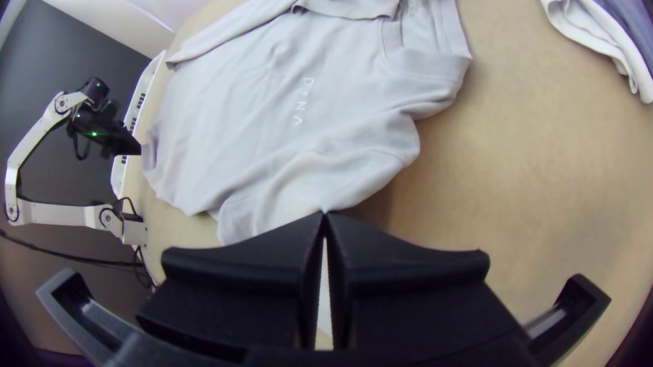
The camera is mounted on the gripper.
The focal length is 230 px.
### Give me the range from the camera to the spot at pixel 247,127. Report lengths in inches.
I'd say 11 inches.

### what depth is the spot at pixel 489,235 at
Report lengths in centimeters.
It's roughly 13 centimeters from the lens.

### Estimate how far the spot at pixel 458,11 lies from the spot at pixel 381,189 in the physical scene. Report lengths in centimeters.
Somewhere around 20 centimeters.

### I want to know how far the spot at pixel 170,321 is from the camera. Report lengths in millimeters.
I'd estimate 26 millimeters.

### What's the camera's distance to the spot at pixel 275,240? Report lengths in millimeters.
Roughly 62 millimeters from the viewpoint.

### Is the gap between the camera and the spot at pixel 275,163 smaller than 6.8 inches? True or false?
False

